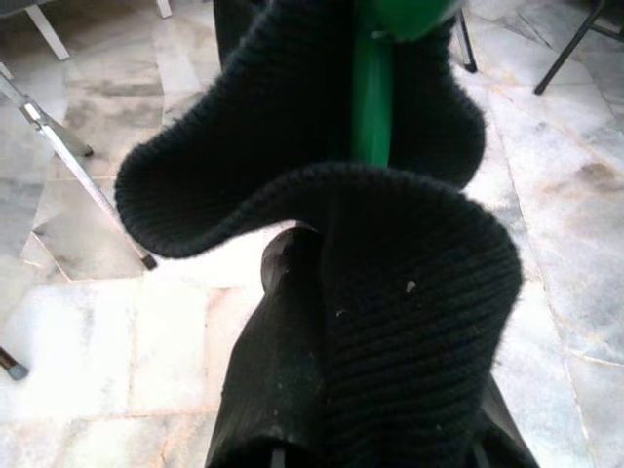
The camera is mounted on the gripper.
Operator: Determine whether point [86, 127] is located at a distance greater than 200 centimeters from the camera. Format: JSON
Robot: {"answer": false}
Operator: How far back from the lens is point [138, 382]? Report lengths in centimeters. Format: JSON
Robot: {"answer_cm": 74.3}
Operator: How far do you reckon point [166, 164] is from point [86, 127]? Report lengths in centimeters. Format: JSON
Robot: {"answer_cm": 129.4}
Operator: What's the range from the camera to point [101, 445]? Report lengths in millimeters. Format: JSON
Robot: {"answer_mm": 698}
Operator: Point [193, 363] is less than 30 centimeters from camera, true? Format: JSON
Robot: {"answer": false}
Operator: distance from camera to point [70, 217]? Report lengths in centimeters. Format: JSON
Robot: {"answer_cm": 95.9}
